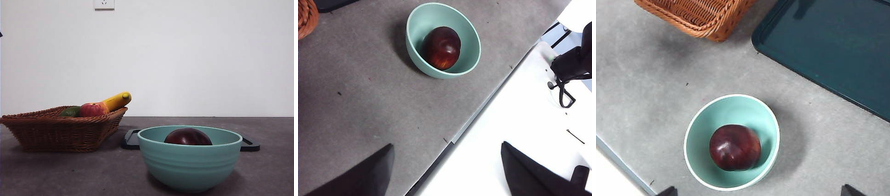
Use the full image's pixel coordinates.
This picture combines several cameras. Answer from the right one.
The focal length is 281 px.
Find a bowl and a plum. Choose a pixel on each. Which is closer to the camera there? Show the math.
Bowl: pixel (742, 110), depth ≈ 37.6 cm
Plum: pixel (734, 147), depth ≈ 32.7 cm
Depths: 32.7 < 37.6
Closer to the camera: plum
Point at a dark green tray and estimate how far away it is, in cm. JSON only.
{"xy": [854, 47], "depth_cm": 39.1}
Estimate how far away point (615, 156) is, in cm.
43.6
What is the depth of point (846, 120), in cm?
36.3
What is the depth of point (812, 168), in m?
0.35
